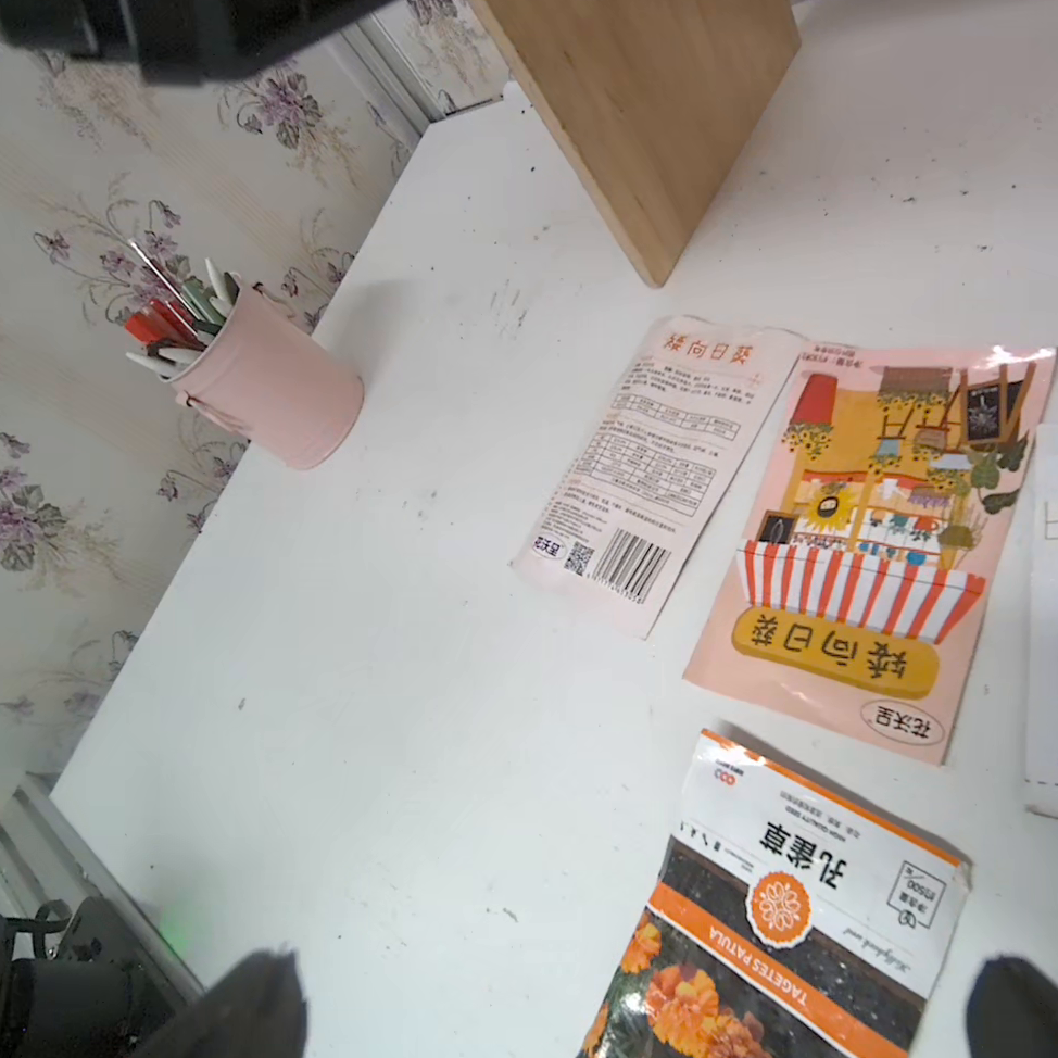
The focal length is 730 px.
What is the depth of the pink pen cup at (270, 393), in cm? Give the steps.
True size ≈ 8.7 cm
Edges: (237, 434), (313, 342)
Size in pixels = √((313 - 237)² + (434 - 342)²) = 119 px
Distance = focal length × true size / size in pixels = 730 × 8.7 / 119 = 53.4 cm
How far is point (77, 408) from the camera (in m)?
0.631
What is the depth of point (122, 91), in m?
0.622
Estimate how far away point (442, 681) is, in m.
0.419
